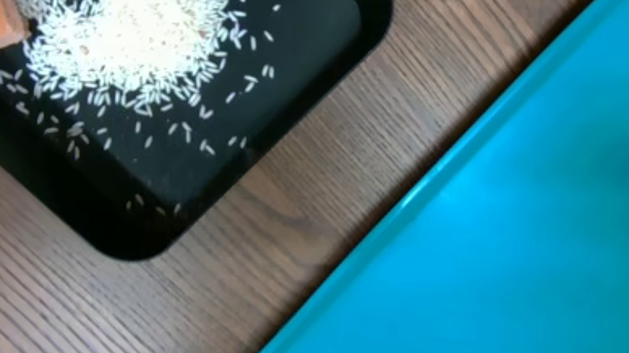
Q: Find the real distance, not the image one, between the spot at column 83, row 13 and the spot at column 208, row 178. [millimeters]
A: 101
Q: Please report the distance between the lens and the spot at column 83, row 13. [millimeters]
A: 273
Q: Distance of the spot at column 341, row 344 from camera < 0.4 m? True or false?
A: true
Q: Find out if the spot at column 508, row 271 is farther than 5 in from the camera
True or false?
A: true
